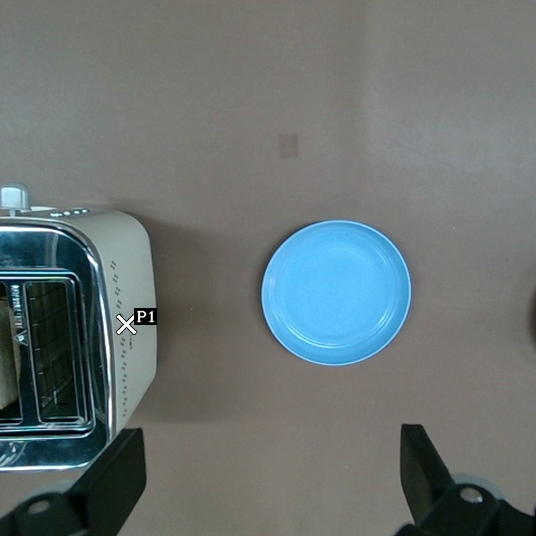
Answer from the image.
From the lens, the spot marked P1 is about 45 cm away.
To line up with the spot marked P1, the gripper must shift left.
